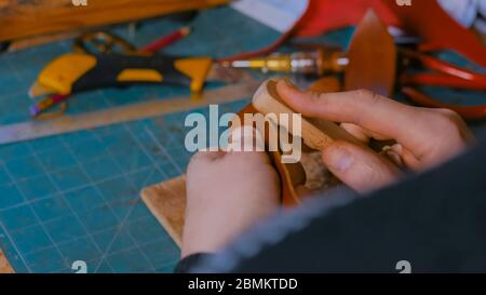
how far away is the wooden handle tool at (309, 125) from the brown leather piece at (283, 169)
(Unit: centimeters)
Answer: Approximately 3.2 centimeters
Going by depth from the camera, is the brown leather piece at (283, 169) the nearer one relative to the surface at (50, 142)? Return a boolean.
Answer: True
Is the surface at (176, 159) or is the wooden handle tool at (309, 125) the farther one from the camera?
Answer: The surface at (176, 159)
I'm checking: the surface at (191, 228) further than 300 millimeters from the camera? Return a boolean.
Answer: True
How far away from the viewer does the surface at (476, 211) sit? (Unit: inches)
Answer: Approximately 17.9 inches
